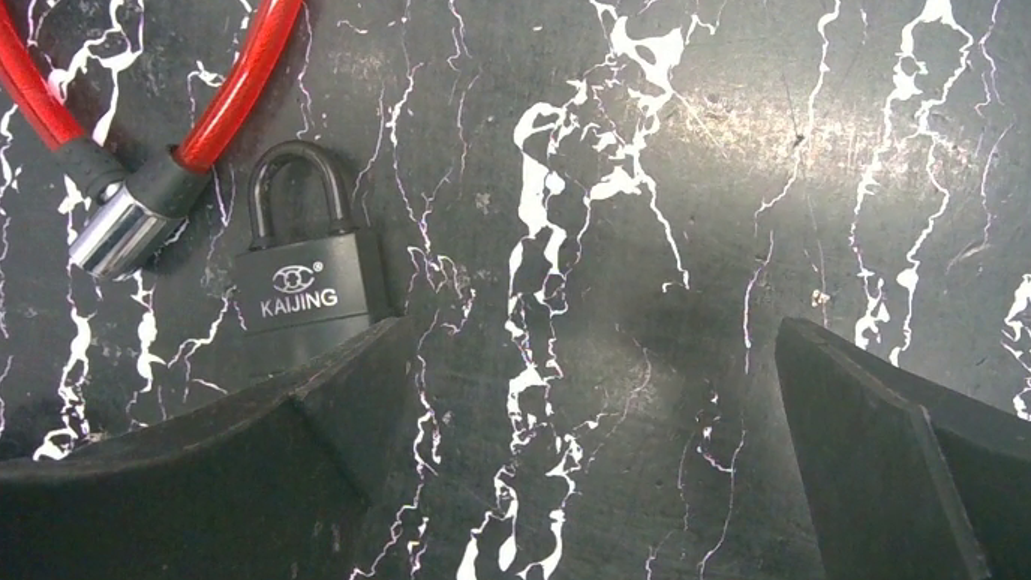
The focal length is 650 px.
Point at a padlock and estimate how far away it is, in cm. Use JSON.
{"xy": [313, 295], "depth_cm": 24.0}
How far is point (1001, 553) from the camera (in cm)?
6.7
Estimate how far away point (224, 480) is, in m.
0.078
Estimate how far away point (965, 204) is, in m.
0.231
